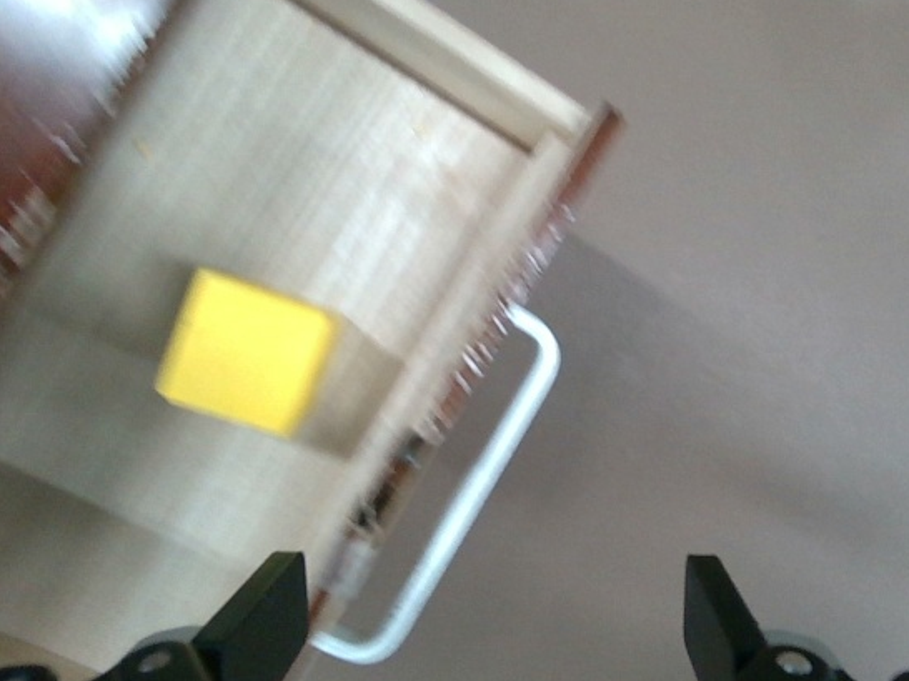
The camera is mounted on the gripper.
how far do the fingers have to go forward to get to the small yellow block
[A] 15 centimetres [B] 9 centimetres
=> B
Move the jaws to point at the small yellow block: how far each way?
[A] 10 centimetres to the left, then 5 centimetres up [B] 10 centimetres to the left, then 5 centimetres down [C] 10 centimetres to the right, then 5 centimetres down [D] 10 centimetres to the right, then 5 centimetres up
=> A
